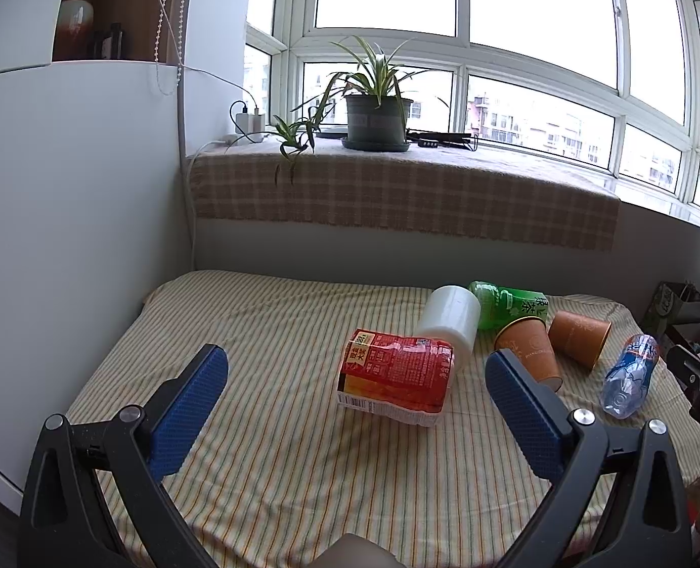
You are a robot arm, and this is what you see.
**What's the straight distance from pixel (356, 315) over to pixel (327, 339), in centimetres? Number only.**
6.2

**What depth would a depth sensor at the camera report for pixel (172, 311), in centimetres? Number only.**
40.8

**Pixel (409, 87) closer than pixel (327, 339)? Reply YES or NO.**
NO

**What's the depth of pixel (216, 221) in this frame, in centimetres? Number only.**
57.7

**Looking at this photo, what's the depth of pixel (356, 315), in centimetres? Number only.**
42.6

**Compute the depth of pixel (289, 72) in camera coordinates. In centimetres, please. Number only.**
99.5

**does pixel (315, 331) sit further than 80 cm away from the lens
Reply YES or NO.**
NO

